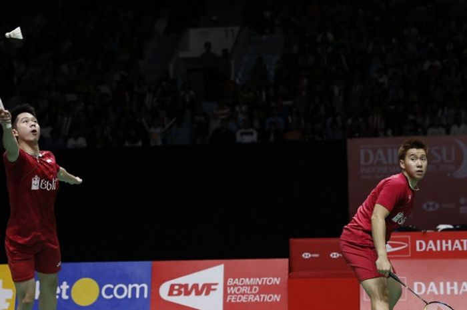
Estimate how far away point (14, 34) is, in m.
12.333
